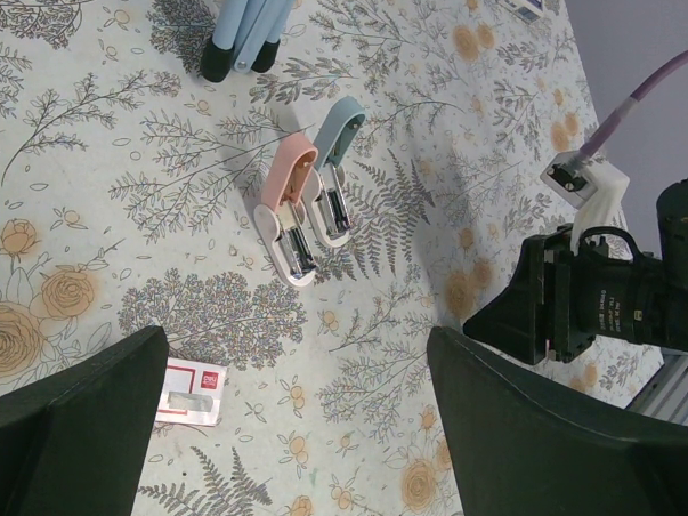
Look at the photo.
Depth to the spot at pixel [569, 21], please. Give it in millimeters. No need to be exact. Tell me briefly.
Maybe 676 millimetres.
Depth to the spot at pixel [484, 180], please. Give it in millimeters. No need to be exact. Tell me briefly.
Maybe 515 millimetres.
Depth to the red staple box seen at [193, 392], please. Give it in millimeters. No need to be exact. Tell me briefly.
Maybe 285 millimetres.
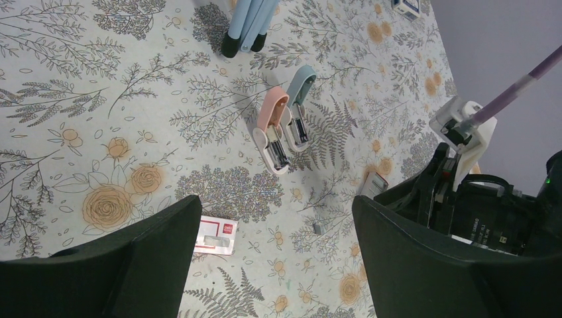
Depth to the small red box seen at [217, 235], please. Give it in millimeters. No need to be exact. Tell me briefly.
Maybe 294 millimetres.
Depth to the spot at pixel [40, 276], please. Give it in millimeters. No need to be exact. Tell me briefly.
Maybe 49 millimetres.
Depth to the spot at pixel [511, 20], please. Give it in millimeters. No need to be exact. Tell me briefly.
Maybe 596 millimetres.
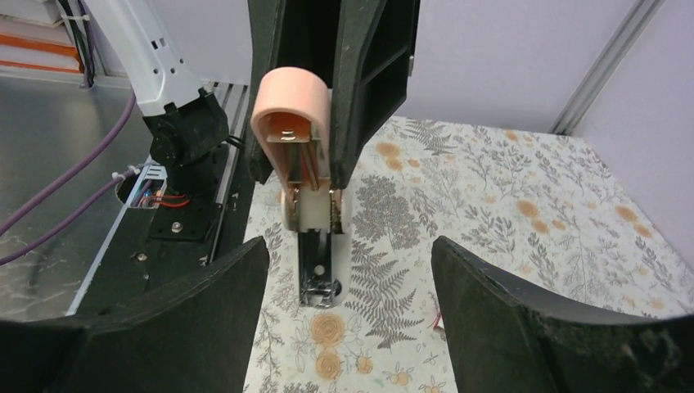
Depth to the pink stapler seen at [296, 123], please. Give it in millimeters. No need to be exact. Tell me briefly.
Maybe 108 millimetres.
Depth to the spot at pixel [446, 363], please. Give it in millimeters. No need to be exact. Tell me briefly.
Maybe 401 millimetres.
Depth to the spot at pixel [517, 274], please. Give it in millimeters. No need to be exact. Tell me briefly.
Maybe 507 millimetres.
